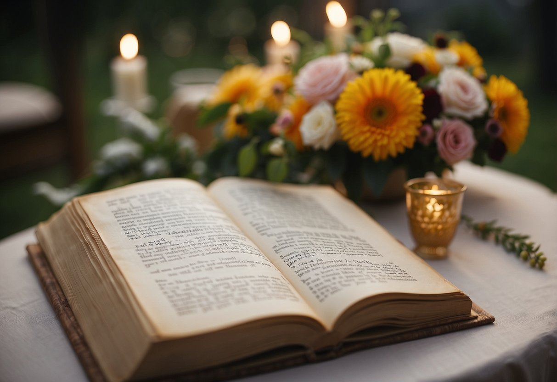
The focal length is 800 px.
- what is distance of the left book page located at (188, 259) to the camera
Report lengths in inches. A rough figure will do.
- I'd estimate 24 in.
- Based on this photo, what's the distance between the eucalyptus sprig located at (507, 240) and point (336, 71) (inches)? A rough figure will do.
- Straight line: 9 in.
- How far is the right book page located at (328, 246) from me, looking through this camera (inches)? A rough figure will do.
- About 26 in from the camera.
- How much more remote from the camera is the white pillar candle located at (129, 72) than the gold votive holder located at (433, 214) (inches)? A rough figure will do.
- Something like 15 in.
